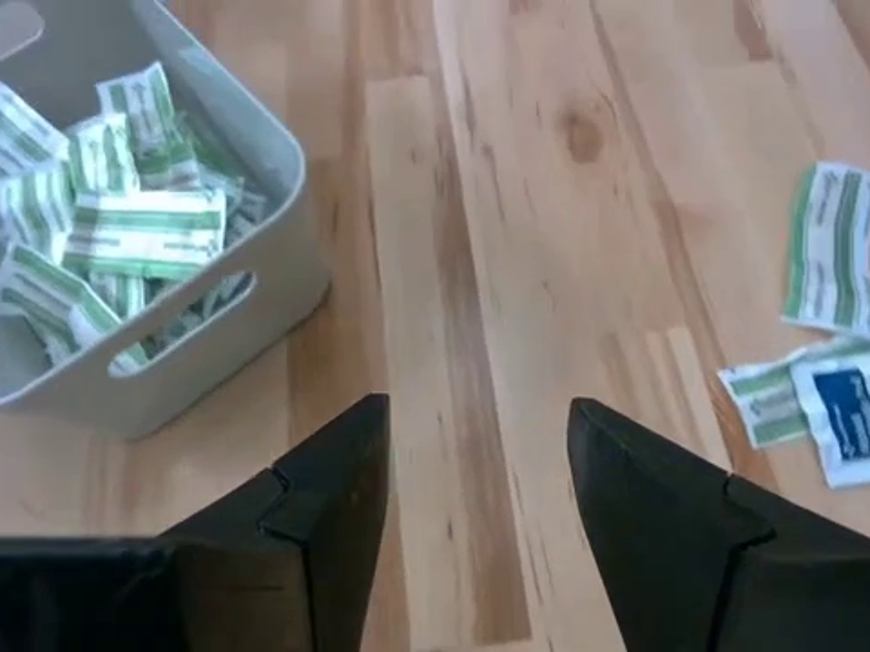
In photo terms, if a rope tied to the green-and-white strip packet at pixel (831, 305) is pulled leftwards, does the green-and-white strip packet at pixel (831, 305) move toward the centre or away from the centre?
toward the centre
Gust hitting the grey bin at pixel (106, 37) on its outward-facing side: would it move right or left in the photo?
right
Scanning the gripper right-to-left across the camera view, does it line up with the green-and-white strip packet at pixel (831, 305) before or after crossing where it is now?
before
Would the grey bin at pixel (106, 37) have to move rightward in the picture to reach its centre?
yes
